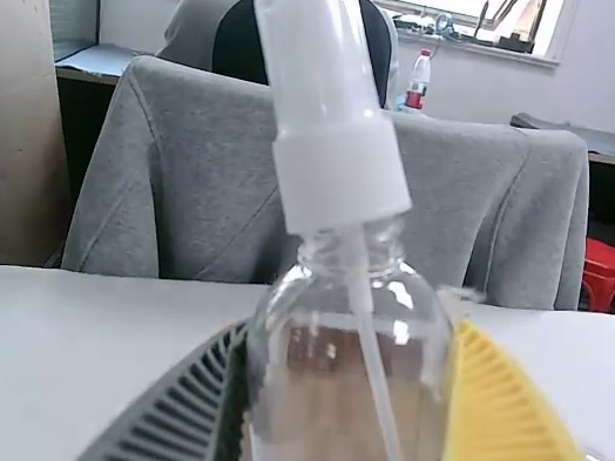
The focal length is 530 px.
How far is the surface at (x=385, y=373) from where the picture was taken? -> 9.6 centimetres
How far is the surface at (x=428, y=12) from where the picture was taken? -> 242.3 centimetres
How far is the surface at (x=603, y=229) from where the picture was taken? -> 188.2 centimetres
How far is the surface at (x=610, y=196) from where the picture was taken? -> 188.8 centimetres
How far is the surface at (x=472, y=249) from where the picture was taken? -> 55.7 centimetres
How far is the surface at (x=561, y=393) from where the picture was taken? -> 43.6 centimetres
